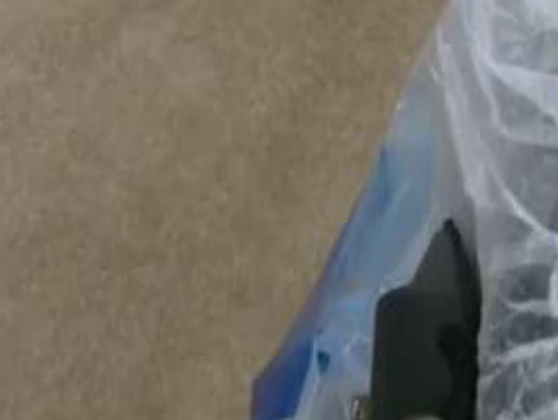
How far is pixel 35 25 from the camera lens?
0.571m

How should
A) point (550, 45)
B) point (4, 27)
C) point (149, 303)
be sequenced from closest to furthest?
point (550, 45) < point (149, 303) < point (4, 27)

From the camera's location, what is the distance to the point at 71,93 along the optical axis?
54.9 centimetres

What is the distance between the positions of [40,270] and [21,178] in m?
0.056

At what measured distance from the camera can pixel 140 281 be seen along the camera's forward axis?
1.625 feet

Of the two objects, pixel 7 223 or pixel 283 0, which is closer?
pixel 7 223

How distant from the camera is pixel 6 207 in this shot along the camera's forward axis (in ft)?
1.685

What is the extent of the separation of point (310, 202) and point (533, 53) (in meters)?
0.412

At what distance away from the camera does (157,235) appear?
0.509m

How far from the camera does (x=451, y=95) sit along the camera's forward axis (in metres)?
0.119

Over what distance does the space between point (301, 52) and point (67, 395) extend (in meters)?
0.260

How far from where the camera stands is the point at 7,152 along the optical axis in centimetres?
53.0

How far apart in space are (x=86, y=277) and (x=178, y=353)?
74 mm

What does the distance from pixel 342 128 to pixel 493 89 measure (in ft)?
1.421

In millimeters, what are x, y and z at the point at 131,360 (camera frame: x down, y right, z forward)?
(75, -94, 475)

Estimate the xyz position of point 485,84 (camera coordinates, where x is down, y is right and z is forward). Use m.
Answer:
(-0.016, 0.035, 0.113)

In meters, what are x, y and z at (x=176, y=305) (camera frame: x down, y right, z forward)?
(0.050, -0.066, 0.490)

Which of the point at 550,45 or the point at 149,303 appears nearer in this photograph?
the point at 550,45

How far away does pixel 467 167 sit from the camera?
0.114 metres

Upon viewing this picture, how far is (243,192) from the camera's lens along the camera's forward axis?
0.523m

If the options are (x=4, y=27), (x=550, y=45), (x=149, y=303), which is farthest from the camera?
(x=4, y=27)

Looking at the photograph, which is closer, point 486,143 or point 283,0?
point 486,143

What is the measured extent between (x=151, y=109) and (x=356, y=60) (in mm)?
161
